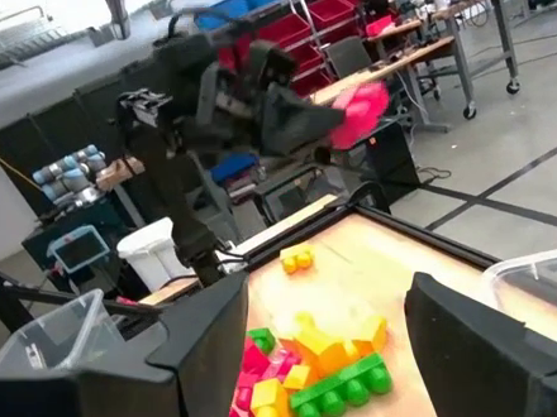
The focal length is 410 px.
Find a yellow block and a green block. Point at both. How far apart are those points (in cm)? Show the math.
Yellow block: pixel (370, 340), depth ~ 54.6 cm
Green block: pixel (361, 379), depth ~ 50.0 cm
Gap across the image ~ 4.0 cm
Depth gap = 54.6 - 50.0 = 4.6 cm
Total distance = sqrt(gap across the image**2 + depth gap**2) = sqrt(4.0**2 + 4.6**2) = 6.1 cm
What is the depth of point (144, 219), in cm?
291.8
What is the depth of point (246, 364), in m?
0.579
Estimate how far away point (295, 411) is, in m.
0.498
